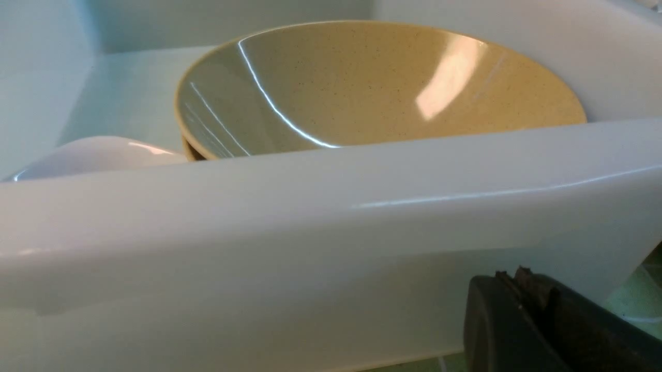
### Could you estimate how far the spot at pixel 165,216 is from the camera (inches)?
4.2

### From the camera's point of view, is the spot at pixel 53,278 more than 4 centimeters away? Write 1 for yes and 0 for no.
1

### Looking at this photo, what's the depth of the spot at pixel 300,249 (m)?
0.117

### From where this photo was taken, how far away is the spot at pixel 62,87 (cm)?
44.3

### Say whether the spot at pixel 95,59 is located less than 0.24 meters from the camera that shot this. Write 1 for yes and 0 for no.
0

